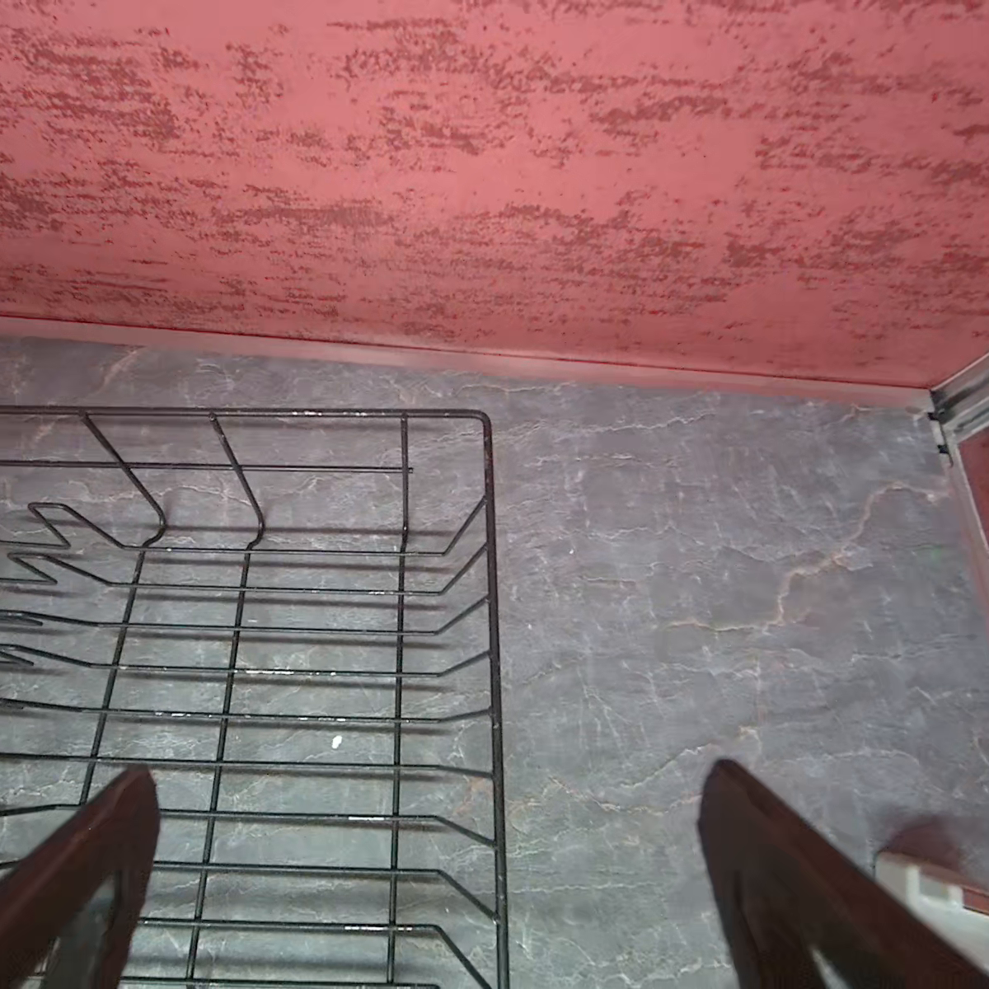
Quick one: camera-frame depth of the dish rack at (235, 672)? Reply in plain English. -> The estimated depth of the dish rack at (235, 672) from the camera is 37.7 cm.
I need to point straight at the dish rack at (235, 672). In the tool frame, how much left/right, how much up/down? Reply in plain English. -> The sideways and vertical offset from the gripper's axis to the dish rack at (235, 672) is 12.9 cm to the left and 18.8 cm down.
